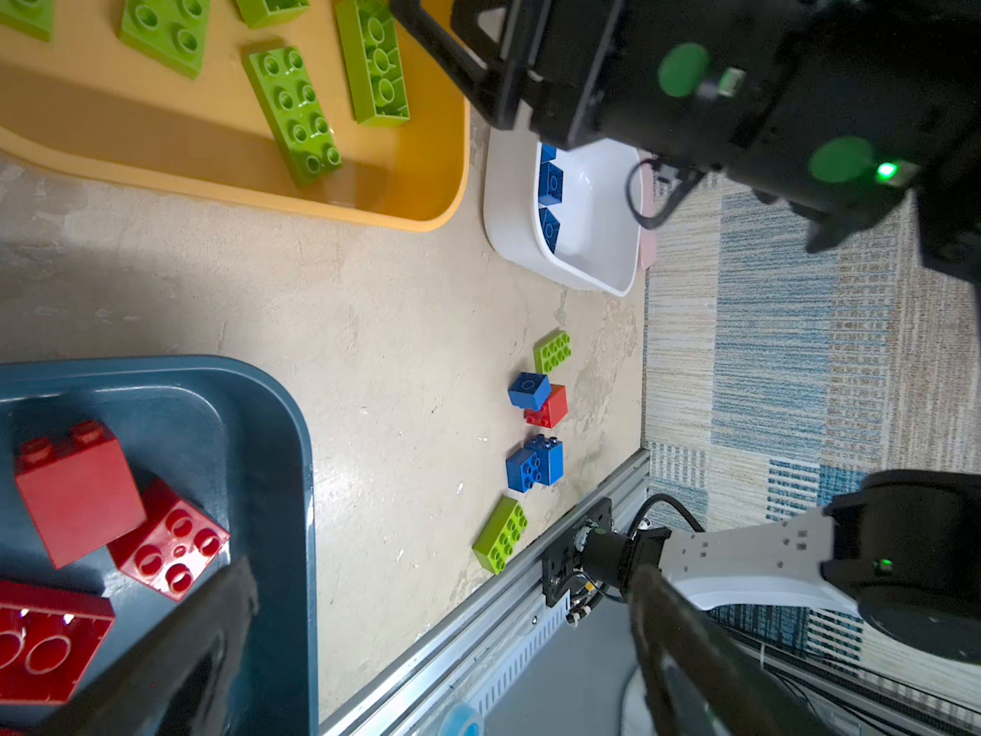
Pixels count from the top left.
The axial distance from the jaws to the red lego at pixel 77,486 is 58 mm.
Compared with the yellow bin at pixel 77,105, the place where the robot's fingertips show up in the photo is lower.
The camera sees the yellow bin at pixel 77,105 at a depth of 173 mm.
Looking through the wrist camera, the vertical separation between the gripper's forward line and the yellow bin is 99 mm up.
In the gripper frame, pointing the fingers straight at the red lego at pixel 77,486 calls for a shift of 142 mm to the left and 25 mm down.
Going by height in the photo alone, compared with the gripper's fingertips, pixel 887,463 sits higher.
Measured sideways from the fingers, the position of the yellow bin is 156 mm to the left.
